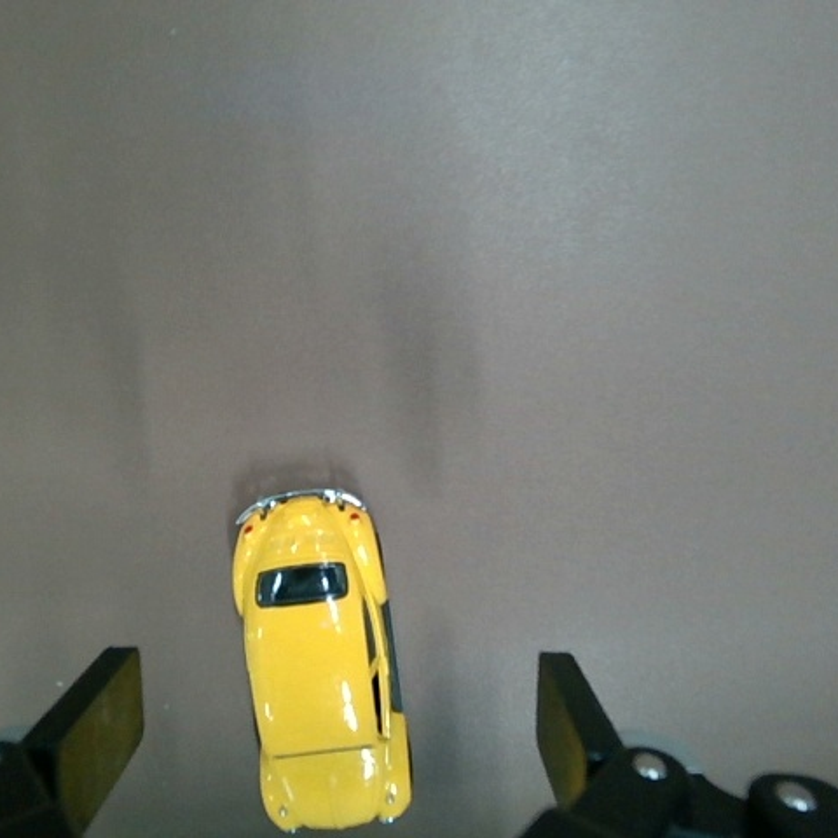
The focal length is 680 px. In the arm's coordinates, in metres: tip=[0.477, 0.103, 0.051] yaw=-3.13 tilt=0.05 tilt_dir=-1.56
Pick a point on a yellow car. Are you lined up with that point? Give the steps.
Yellow car: at (306, 575)
Spot straight below the gripper: (351, 623)
Error right in the picture ≈ -0.013 m
Error up in the picture ≈ 0.014 m
Picture right, in the arm's axes = (cos(yaw), sin(yaw)) = (cos(-3.13), sin(-3.13)) = (-1.000, -0.012)
Picture up, in the arm's axes = (-sin(yaw), cos(yaw)) = (0.012, -1.000)
Move = error right × picture right + error up × picture up = -0.013 × (-1.000, -0.012) + 0.014 × (0.012, -1.000) = (0.013, -0.014) m
Target = tip + move = (0.477, 0.103) + (0.013, -0.014) = (0.490, 0.089) m
Length of the move = √(0.013² + (-0.014)²) = 0.019 m
Lined up (within 0.02 m)? 0.019 < 0.02, so yes
